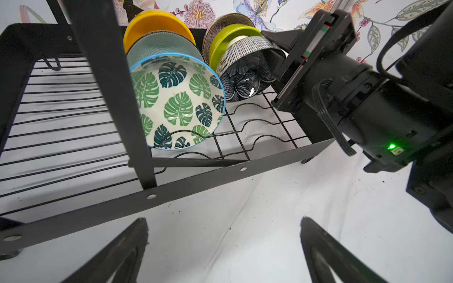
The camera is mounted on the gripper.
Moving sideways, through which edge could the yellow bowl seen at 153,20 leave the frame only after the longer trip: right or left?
right
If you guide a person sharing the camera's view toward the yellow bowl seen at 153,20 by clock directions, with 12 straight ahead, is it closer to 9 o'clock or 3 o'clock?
9 o'clock
